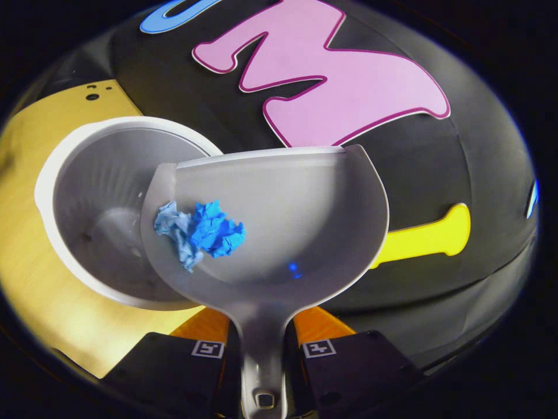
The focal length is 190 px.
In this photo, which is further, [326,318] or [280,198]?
[280,198]

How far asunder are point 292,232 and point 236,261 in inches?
2.21

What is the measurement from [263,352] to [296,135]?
0.832 feet

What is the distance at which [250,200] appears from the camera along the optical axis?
16.6 cm

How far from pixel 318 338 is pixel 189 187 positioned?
178 millimetres

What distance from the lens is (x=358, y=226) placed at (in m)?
0.15

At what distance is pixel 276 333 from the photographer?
0.282ft

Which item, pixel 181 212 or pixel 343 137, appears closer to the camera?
pixel 181 212

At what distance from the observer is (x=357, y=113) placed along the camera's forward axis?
18.4 centimetres

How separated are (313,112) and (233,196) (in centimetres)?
15.5

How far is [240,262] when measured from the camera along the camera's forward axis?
149mm

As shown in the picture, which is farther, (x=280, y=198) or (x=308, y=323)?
(x=280, y=198)

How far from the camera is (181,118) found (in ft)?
0.87

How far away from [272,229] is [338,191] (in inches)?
2.92

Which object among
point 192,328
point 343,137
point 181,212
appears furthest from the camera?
point 343,137

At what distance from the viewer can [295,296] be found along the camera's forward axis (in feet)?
0.38

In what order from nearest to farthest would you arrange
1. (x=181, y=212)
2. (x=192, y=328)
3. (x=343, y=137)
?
(x=192, y=328)
(x=181, y=212)
(x=343, y=137)

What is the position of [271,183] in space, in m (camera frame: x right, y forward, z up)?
(-0.007, 0.169, 0.027)

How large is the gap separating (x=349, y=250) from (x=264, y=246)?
72 millimetres

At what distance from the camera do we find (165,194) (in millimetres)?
155

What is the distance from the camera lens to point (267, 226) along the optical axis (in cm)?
16.1

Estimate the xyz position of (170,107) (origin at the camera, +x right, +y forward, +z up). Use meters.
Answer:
(-0.197, 0.256, 0.223)

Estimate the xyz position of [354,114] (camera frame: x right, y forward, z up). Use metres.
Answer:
(0.095, 0.187, 0.130)
